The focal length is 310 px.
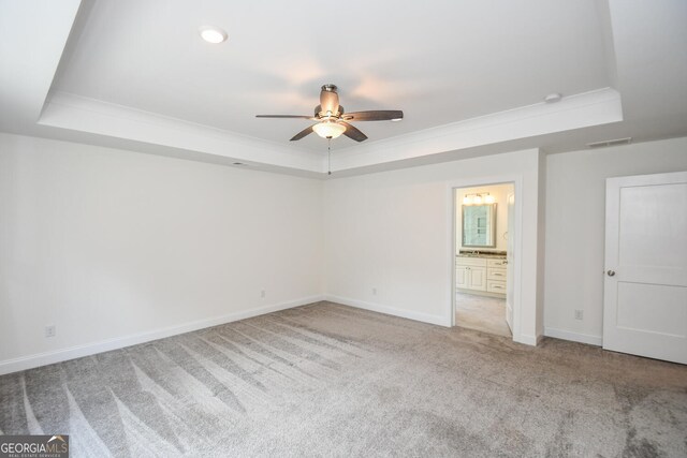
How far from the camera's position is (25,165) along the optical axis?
10.5ft

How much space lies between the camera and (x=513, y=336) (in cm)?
395

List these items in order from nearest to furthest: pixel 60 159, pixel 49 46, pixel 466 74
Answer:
pixel 49 46, pixel 466 74, pixel 60 159

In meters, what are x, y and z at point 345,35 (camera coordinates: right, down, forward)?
(0.01, -1.29, 2.06)

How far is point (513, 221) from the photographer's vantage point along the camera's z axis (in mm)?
4078

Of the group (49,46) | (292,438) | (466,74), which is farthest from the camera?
(466,74)

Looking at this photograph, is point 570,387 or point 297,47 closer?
point 297,47

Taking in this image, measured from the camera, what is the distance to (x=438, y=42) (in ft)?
6.98

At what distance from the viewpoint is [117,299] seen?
3.75m

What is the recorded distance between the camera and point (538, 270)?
386cm

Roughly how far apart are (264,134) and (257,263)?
2.15 m

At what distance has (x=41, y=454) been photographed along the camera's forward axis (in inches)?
80.3

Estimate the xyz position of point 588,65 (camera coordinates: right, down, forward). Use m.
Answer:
(1.90, -1.27, 2.39)

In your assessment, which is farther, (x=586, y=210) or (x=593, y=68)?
(x=586, y=210)

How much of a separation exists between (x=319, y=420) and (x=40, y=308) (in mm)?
3258

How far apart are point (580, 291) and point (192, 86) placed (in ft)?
16.3

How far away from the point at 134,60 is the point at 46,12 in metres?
0.92

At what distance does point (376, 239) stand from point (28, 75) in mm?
4500

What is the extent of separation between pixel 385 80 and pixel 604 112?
2.09 meters

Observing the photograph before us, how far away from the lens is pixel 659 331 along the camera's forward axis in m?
3.36

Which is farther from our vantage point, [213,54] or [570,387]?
[570,387]

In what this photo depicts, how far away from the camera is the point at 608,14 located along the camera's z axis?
61.5 inches

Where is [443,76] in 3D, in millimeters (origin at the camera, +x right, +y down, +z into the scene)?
(849, -1289, 2604)
